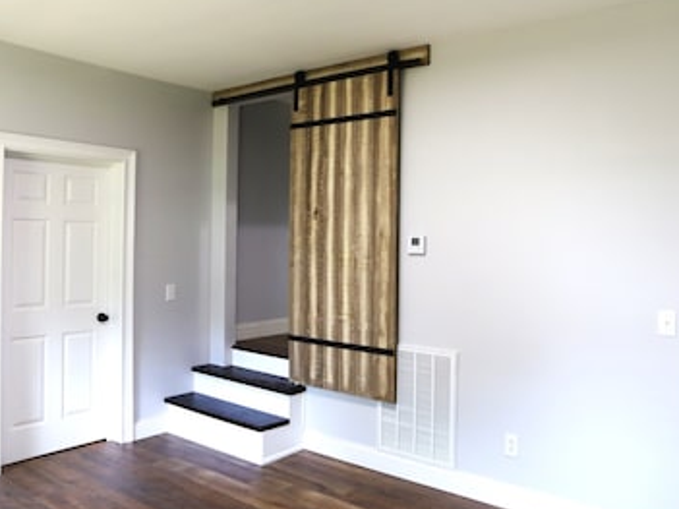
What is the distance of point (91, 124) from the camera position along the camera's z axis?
13.4 ft

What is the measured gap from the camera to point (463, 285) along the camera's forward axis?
11.3 ft

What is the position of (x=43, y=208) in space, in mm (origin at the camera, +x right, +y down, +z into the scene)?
(-2057, -328, 4046)

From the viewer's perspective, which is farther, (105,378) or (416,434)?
(105,378)

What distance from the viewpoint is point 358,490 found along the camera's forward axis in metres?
3.57

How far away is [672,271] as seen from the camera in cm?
275

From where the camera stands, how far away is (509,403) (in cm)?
329

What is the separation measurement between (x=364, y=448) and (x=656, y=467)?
1808mm

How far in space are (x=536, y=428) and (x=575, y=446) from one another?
215 mm

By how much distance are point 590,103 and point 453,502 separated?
7.80 ft

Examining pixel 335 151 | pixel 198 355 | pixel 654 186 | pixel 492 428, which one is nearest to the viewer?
pixel 654 186

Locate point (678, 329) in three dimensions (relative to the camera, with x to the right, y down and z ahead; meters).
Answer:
(1.64, 0.36, 2.74)

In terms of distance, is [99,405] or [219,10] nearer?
[219,10]

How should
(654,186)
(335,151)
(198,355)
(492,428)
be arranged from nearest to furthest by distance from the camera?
(654,186) < (492,428) < (335,151) < (198,355)

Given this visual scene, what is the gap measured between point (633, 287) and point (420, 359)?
1330 mm

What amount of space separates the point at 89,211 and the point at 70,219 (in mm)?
159

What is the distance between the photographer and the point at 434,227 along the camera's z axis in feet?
11.7

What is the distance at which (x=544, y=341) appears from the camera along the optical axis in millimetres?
3146

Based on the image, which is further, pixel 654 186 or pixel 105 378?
pixel 105 378

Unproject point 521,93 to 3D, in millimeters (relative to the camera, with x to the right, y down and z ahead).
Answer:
(1035, -912, 3194)

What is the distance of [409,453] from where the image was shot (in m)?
3.70

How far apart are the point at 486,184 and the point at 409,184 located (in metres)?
0.53

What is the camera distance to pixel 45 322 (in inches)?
162
